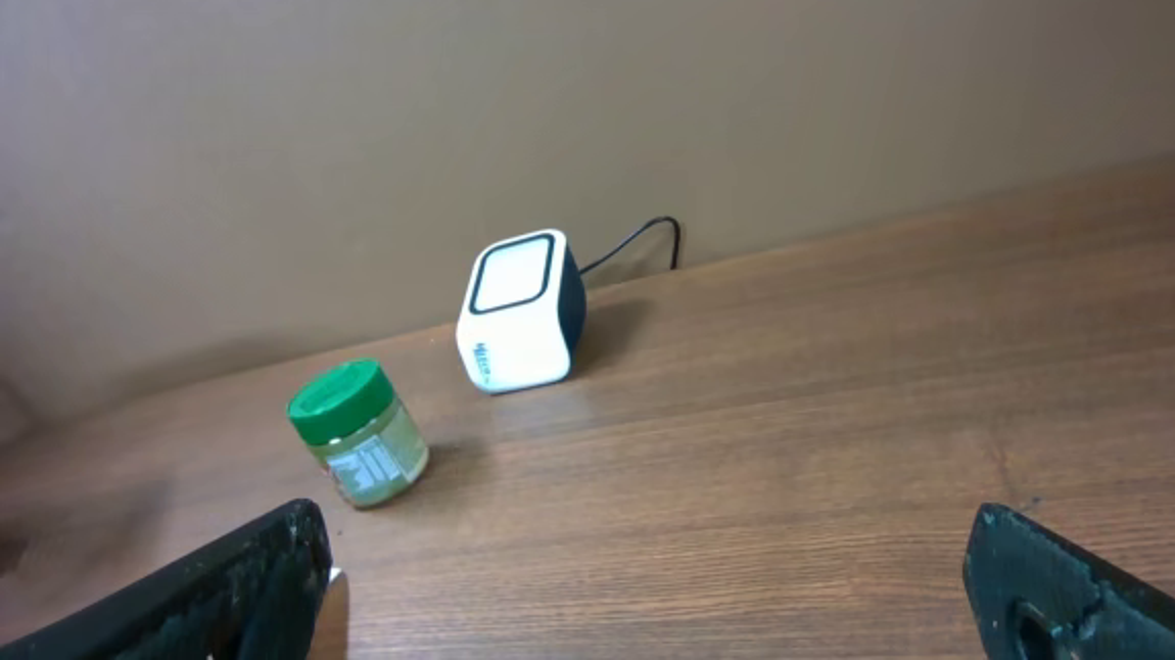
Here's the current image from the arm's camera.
- Is the left half of the image free of the green-lidded jar?
[A] no
[B] yes
- A
- To tow the green-lidded jar closer to the centre of the photo, which side of it should the rope be tied to, right or left?
[A] left
[B] right
- B
